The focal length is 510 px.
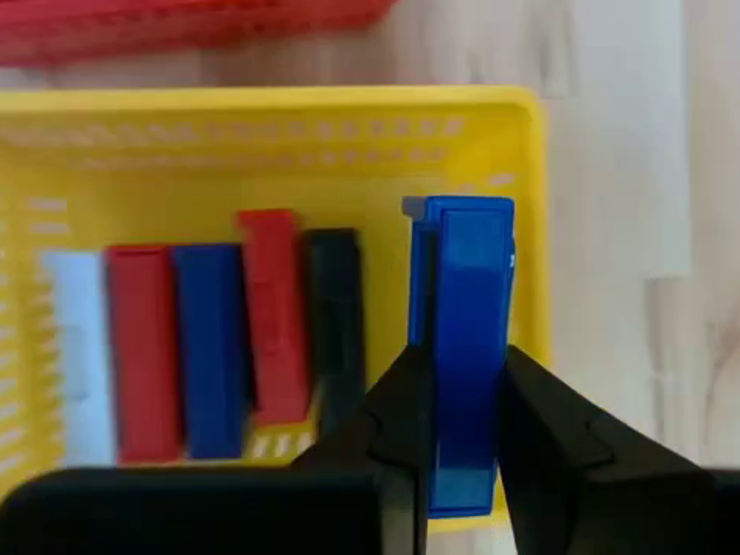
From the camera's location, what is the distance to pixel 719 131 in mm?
186

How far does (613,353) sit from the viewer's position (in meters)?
0.192

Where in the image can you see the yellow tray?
(230,106)

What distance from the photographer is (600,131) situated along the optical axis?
0.608 feet

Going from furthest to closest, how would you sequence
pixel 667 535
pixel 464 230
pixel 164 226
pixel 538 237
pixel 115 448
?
1. pixel 164 226
2. pixel 115 448
3. pixel 538 237
4. pixel 464 230
5. pixel 667 535

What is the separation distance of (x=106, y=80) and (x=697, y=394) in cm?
25.0

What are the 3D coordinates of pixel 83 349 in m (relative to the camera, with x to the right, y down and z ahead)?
(-0.079, 0.020, 0.149)

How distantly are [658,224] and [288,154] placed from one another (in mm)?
142

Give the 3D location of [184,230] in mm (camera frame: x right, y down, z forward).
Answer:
(-63, -16, 181)

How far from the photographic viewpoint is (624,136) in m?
0.186

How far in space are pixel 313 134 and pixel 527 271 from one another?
7.0cm

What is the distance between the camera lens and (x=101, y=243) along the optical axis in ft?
0.590

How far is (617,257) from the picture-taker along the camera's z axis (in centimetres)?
18.9

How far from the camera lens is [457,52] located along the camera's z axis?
0.181 m

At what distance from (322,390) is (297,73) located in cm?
10.9

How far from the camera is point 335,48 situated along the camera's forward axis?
180 mm

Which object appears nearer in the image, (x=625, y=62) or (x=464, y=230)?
(x=464, y=230)

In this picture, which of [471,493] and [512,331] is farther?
[512,331]
